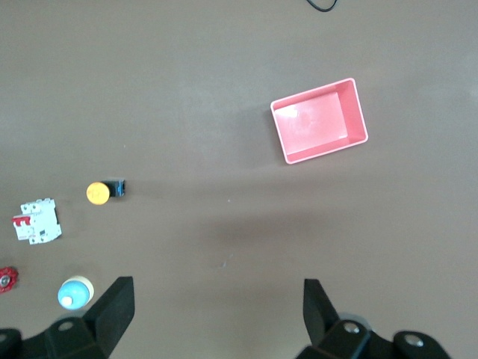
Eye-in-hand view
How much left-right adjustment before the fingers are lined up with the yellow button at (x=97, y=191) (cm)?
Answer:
It's 23.8 cm left.
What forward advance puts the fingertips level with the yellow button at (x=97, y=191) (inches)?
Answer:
About 13.6 in along the axis.
